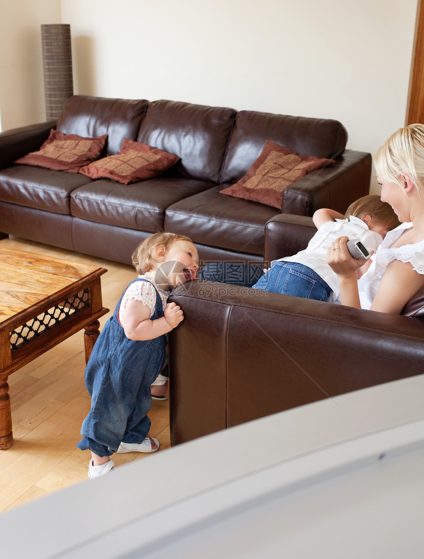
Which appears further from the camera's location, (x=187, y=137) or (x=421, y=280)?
(x=187, y=137)

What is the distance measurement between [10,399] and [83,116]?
240 centimetres

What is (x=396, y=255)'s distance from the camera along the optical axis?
1312 mm

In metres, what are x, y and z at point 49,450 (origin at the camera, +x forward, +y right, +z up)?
(1.75, -0.54, -0.57)

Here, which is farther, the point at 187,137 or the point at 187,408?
the point at 187,137

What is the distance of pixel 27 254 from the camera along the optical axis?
2.25 metres

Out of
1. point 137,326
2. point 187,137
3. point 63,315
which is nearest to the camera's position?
point 137,326

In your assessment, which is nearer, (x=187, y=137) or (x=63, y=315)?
(x=63, y=315)

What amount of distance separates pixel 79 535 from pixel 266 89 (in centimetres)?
380

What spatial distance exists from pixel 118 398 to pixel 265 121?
222 cm

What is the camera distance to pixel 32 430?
6.05 ft

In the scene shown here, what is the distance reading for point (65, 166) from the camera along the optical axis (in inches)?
137

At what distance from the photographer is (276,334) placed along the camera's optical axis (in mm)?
1314

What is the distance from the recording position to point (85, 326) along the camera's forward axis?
204 cm

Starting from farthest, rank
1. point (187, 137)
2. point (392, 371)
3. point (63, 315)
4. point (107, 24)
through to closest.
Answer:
point (107, 24), point (187, 137), point (63, 315), point (392, 371)

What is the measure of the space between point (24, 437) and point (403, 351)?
130 cm

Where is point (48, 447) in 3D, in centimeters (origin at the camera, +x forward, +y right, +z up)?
(176, -55, -56)

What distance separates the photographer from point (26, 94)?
4426mm

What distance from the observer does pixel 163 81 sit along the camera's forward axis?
13.6 ft

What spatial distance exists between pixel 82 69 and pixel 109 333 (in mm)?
3590

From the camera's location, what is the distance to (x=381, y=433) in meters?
0.44

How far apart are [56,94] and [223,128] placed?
65.6 inches

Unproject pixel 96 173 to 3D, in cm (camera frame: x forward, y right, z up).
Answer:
(331, -72, 67)
